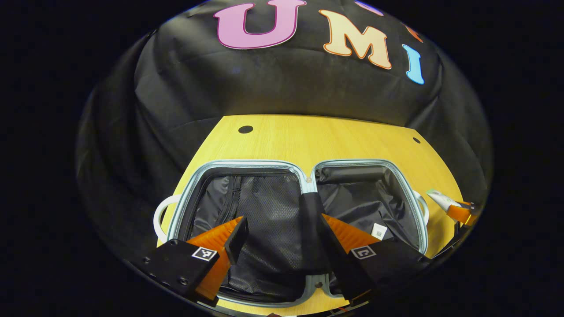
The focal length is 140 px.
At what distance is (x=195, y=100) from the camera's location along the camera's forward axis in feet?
1.562

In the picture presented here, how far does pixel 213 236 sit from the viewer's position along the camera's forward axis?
0.090 m

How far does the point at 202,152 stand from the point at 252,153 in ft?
0.578

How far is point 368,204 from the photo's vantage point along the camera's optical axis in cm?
25.7

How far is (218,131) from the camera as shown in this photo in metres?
0.500

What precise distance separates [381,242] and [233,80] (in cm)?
60.8

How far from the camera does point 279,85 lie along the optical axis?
465mm

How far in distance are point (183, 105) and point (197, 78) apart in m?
0.156

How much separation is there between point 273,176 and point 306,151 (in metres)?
0.178

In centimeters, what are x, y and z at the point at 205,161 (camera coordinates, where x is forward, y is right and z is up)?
(37.6, -22.7, -0.2)

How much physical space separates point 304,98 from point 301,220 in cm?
50.6

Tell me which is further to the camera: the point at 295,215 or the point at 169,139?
the point at 169,139

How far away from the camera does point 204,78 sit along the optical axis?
1.308 ft

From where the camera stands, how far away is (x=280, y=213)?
0.224 meters

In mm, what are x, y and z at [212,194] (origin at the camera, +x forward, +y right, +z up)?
(256, -142, -79)

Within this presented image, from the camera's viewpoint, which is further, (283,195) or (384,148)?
(384,148)

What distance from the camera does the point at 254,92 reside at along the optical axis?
489mm

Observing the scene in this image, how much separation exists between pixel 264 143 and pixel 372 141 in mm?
418

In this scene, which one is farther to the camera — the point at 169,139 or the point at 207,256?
the point at 169,139

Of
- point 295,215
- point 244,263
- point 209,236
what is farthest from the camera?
point 295,215

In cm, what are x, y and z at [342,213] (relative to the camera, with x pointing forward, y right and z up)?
(24.9, 12.2, -12.1)

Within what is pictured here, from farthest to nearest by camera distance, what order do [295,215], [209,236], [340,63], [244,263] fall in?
[340,63] → [295,215] → [244,263] → [209,236]

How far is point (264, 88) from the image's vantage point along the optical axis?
47.3cm
